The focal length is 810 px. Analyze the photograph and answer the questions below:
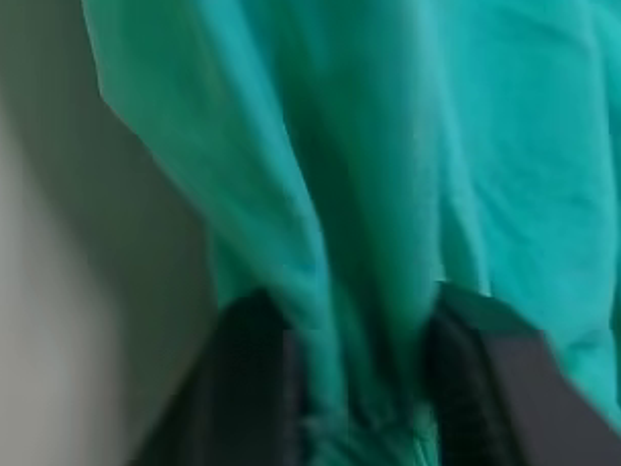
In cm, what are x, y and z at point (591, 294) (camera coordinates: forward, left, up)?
(12.6, -4.3, -0.9)

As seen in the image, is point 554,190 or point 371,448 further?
point 554,190

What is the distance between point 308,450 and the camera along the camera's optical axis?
8.5cm

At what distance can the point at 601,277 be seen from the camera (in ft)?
0.422

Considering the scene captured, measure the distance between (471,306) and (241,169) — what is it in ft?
0.093

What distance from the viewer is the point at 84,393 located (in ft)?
0.308

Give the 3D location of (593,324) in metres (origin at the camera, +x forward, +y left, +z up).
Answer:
(0.125, -0.043, -0.014)

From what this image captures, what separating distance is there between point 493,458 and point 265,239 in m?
0.031

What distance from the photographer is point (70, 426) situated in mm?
92

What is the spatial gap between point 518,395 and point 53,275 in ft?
0.176

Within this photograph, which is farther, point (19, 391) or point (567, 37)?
point (567, 37)

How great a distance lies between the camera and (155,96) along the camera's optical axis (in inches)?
3.48

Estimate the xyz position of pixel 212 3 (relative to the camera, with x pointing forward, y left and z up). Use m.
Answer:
(0.080, 0.010, 0.023)

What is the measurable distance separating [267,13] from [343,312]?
0.105 ft

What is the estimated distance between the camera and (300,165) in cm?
8.3

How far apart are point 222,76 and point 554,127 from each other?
0.065m

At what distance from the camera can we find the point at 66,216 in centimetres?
9.5

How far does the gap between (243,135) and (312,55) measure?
11 mm

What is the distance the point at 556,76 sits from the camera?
0.130m

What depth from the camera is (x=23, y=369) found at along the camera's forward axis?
0.089 meters

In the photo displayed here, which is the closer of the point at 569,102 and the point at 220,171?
the point at 220,171
